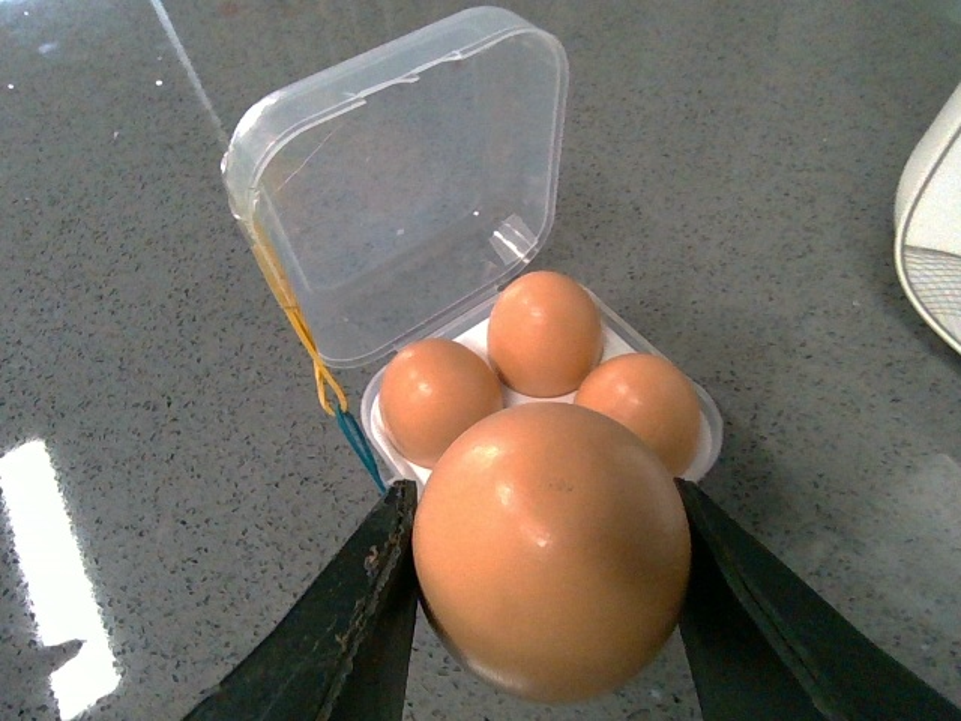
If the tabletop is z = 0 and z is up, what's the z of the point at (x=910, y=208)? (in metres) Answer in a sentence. Its height is 0.059 meters.
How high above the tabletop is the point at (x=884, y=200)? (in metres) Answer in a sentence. Its height is 0.000 meters.
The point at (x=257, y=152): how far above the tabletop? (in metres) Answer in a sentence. It's 0.136 meters up.
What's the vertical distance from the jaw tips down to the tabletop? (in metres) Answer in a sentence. The drop is 0.121 meters.
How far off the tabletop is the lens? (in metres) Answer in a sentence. It's 0.217 meters up.
